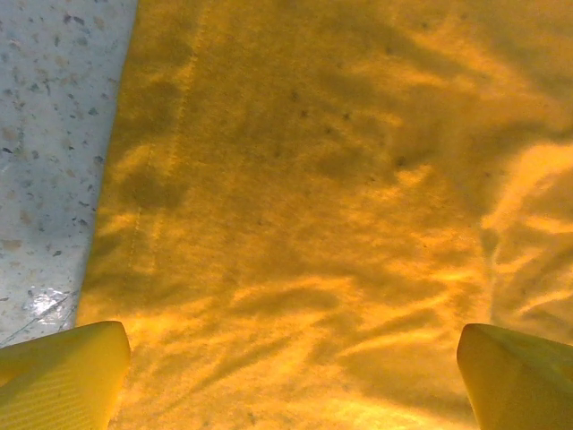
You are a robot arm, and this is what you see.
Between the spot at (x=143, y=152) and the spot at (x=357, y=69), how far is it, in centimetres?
8.1 cm
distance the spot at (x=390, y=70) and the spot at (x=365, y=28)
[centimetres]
1.8 cm
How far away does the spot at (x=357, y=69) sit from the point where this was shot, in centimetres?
12.6 cm
